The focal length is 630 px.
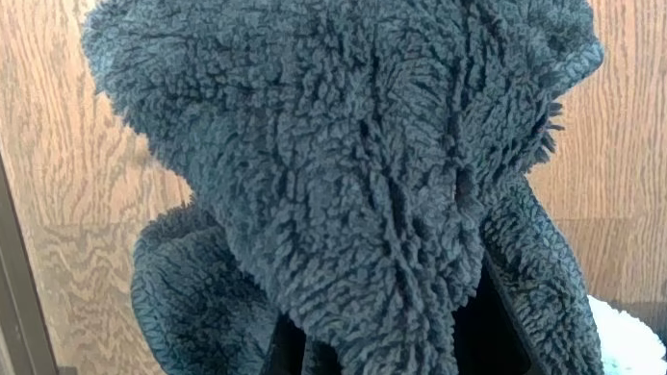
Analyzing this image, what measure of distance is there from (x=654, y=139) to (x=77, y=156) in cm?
44.6

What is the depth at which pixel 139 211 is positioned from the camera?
50.6cm

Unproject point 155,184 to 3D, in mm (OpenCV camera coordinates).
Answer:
(-141, -2, 498)

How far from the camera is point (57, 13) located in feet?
1.462

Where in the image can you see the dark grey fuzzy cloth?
[346,112]

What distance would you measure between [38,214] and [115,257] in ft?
0.227

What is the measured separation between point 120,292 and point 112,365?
0.081 m

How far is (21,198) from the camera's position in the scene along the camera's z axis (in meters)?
0.498

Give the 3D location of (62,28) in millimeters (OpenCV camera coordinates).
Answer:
(-192, -112, 450)

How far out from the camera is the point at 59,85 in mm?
465

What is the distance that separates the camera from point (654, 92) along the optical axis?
18.75 inches

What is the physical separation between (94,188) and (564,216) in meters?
0.378

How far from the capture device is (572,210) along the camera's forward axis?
0.513 m

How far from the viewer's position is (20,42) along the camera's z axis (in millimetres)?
452

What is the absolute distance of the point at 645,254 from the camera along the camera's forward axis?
1.735ft
